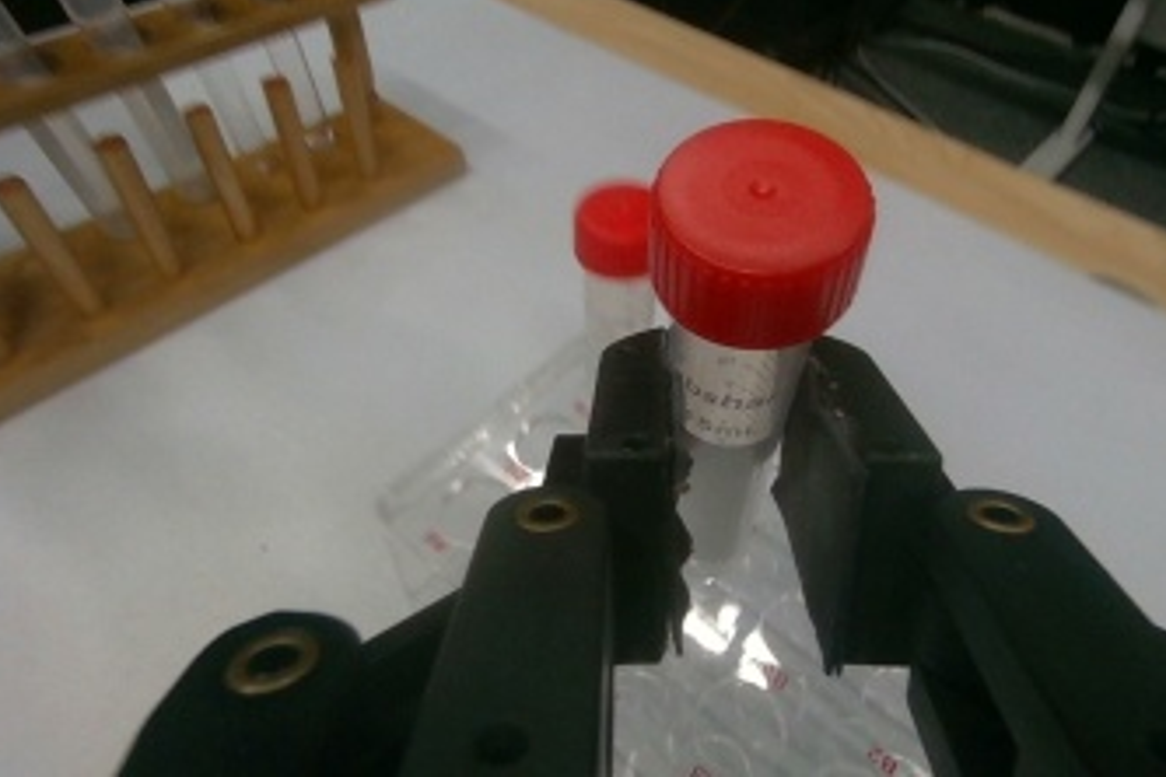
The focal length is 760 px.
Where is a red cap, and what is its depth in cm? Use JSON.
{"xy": [765, 208], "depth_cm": 5.7}
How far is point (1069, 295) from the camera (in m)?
0.34
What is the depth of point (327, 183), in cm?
33.4
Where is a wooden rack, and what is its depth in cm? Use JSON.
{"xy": [33, 316], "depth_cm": 27.3}
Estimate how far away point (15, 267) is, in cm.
28.9
